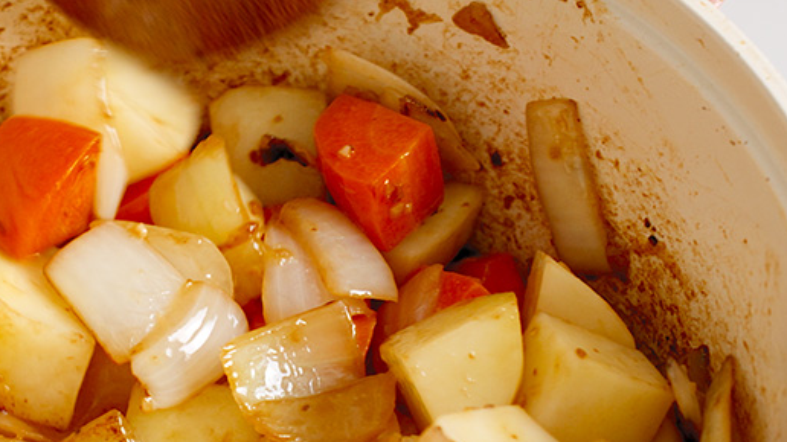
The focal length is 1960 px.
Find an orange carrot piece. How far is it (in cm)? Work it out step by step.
Location: (379, 168)
Edges: (336, 98), (415, 229)
Size in the image = sqrt((415 - 336)^2 + (229 - 98)^2) = 153 px
Real size: about 2.8 cm
Depth = focal length * real size / size in the image = 1960 * 2.8 / 153 = 35.9 cm
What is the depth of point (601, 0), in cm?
33.2
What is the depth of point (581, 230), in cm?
36.4
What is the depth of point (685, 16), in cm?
31.6
